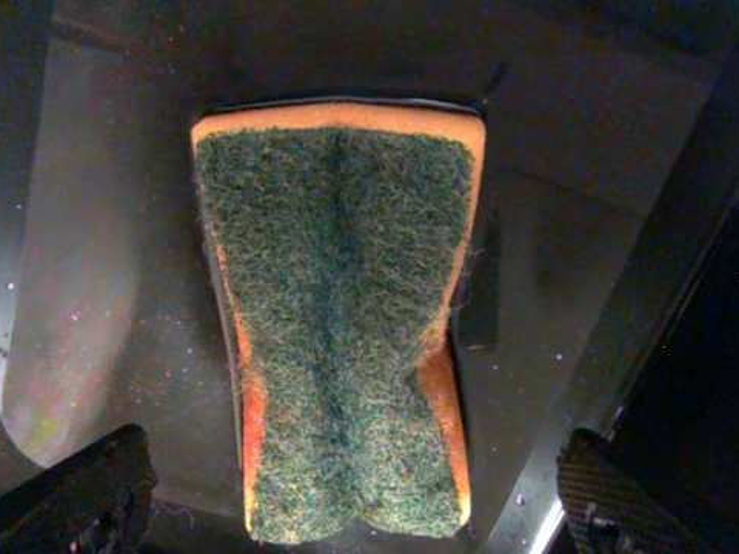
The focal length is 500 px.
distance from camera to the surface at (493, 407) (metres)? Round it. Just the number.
0.13
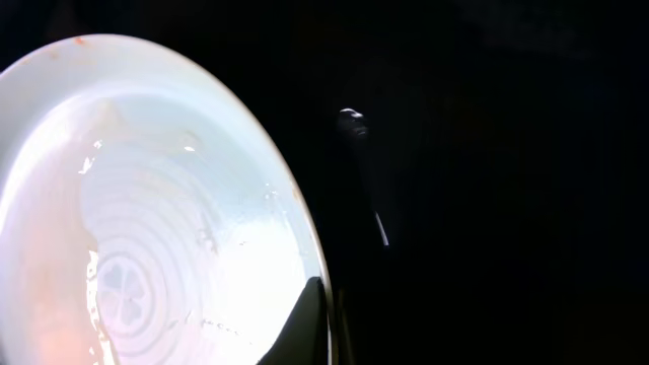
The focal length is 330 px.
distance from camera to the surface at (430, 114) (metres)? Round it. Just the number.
0.10
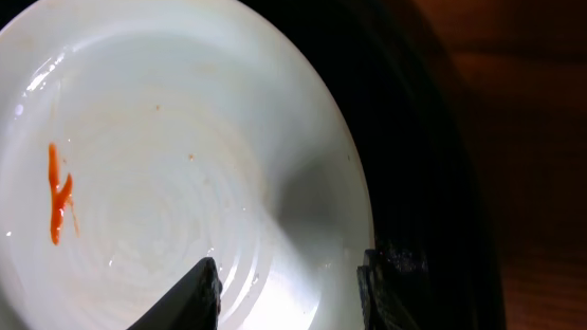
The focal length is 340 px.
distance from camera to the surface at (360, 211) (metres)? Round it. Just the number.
0.11
